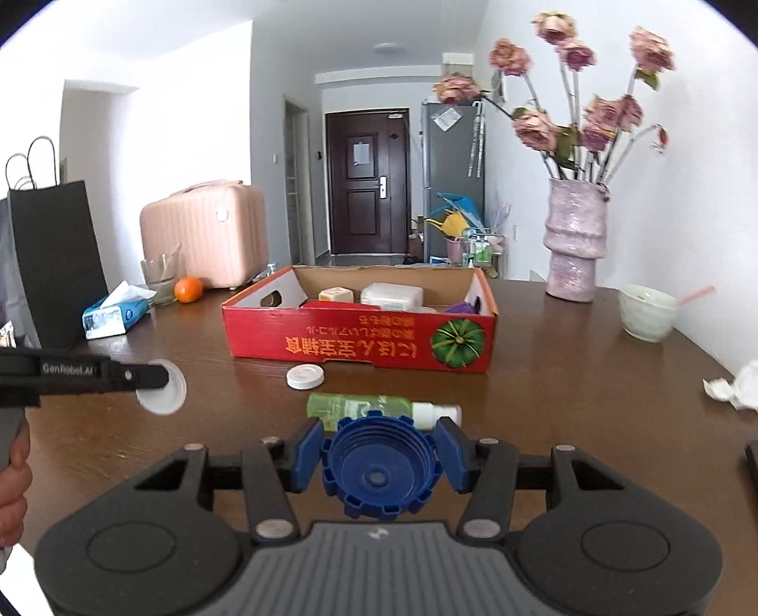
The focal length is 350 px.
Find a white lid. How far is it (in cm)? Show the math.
Position in the image: (306, 378)
Edges: (286, 379), (324, 375)
Size in the image = sqrt((324 - 286)^2 + (379 - 375)^2) = 38 px
Real size: about 4.1 cm
Depth = focal length * real size / size in the image = 350 * 4.1 / 38 = 37.8 cm
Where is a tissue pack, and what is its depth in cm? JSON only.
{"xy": [114, 313], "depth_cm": 52.1}
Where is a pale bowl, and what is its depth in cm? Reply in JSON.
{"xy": [647, 313], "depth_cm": 43.1}
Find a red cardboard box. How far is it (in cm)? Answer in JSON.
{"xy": [360, 344], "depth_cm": 40.2}
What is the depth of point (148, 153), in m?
2.584
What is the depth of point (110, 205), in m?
2.832
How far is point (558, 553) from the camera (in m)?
0.046
